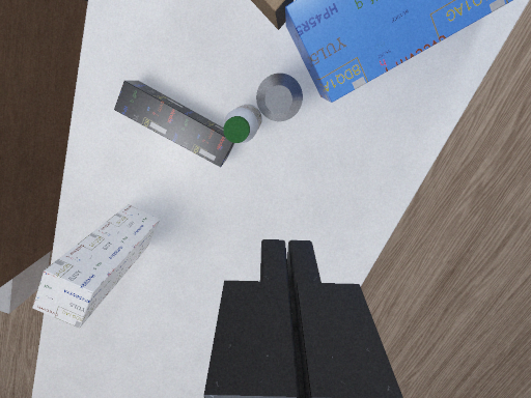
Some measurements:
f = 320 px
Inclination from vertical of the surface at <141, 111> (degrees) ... 90 degrees
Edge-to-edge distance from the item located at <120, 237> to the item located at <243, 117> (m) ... 0.207 m
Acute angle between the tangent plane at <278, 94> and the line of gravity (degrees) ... 90 degrees
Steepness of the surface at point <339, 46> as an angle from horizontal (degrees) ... 0 degrees
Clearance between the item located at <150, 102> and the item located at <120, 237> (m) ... 0.149 m
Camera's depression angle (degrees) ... 69 degrees
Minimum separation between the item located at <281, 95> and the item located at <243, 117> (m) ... 0.010 m
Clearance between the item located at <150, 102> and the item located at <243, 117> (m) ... 0.008 m
